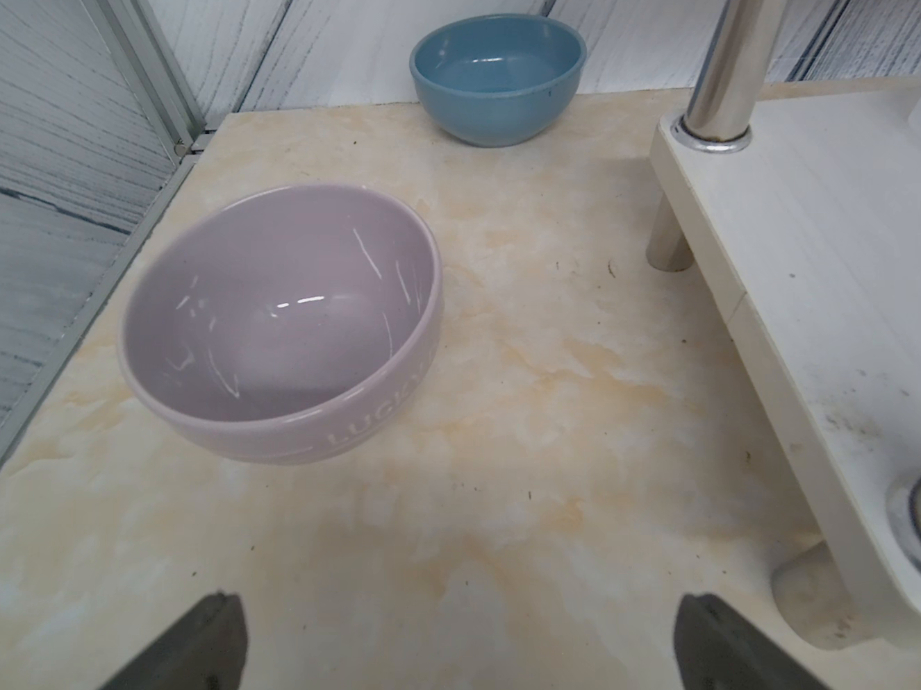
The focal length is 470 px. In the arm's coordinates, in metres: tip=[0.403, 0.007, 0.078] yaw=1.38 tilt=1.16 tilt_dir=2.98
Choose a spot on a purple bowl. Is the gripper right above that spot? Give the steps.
Purple bowl: pixel (278, 340)
Spot straight below the gripper: (460, 661)
Error right in the image: about -0.078 m
Error up in the image: about 0.111 m
Image right, in the arm's axes = (cos(yaw), sin(yaw)) = (cos(1.38), sin(1.38)) = (0.190, 0.982)
Image up, in the arm's axes = (-sin(yaw), cos(yaw)) = (-0.982, 0.190)
Move = error right * image right + error up * image up = -0.078 * (0.190, 0.982) + 0.111 * (-0.982, 0.190) = (-0.124, -0.056) m
Goal = tip + move = (0.403, 0.007) + (-0.124, -0.056) = (0.279, -0.049) m
Distance to move = sqrt((-0.124)^2 + (-0.056)^2) = 0.136 m
Lined up (within 0.02 m)? 0.136 >= 0.02, so no
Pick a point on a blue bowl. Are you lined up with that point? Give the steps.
Blue bowl: pixel (495, 68)
Spot straight below the gripper: (460, 661)
Error right in the image: about 0.035 m
Error up in the image: about 0.355 m
Image right, in the arm's axes = (cos(yaw), sin(yaw)) = (cos(1.38), sin(1.38)) = (0.190, 0.982)
Image up, in the arm's axes = (-sin(yaw), cos(yaw)) = (-0.982, 0.190)
Move = error right * image right + error up * image up = 0.035 * (0.190, 0.982) + 0.355 * (-0.982, 0.190) = (-0.342, 0.102) m
Goal = tip + move = (0.403, 0.007) + (-0.342, 0.102) = (0.061, 0.109) m
Distance to move = sqrt((-0.342)^2 + 0.102^2) = 0.357 m
Lined up (within 0.02 m)? 0.357 >= 0.02, so no
